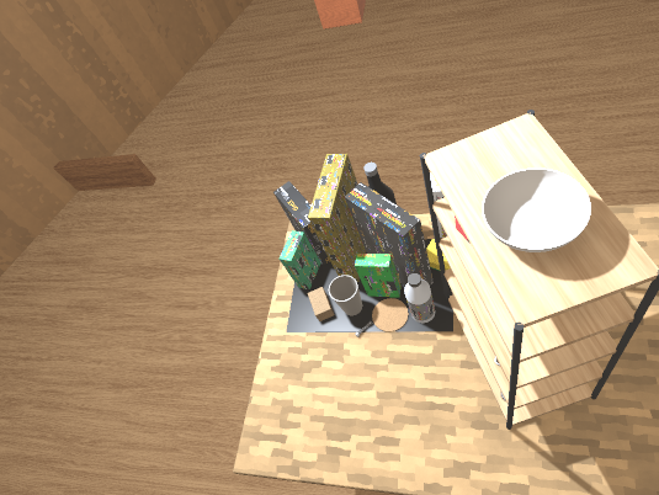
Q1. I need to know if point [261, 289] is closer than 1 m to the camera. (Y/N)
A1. N.

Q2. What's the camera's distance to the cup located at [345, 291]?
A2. 1.31 m.

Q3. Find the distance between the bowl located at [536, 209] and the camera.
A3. 0.72 m.

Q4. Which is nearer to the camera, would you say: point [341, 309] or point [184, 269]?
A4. Point [341, 309].

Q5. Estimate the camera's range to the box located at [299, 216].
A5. 1.30 m.

